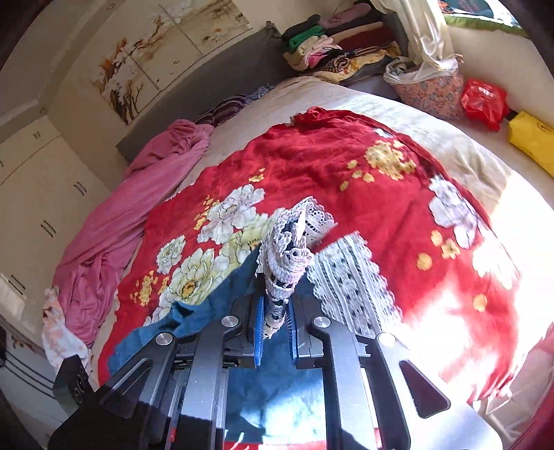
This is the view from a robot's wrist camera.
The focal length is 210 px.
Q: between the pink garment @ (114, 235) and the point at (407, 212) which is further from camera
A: Farther: the pink garment @ (114, 235)
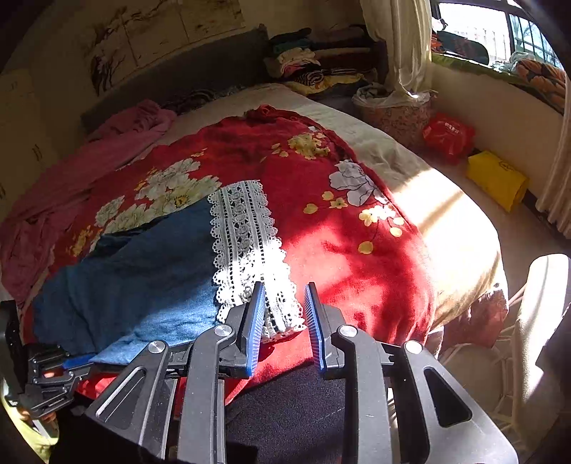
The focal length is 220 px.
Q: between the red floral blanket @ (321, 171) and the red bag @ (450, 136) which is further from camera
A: Farther: the red bag
